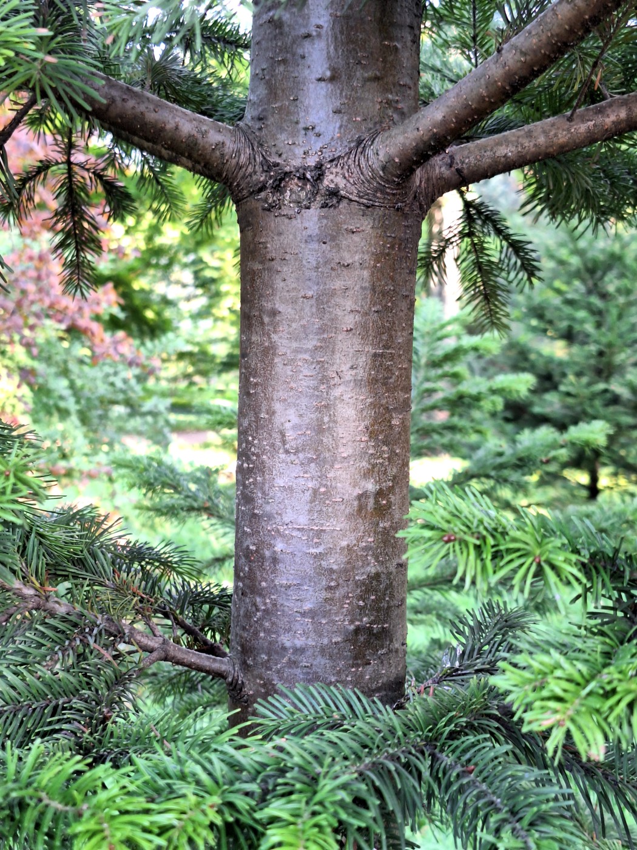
Q1. Estimate depth: the conifer branch near (178, 134). Answer in mm.
A1. 853

Q2. Work out how far the surface at (341, 189) is from the camera's viewpoint. Answer in mm.
A2. 852

Q3. How much larger is the depth of the surface at (175, 572) than that of the surface at (471, 529) in mm?
A3. 312

Q4. Using depth, how far is the surface at (341, 189) from the surface at (471, 529) in mm?
A4. 344

Q5. distance camera the surface at (361, 624)
Answer in mm.
A5. 862

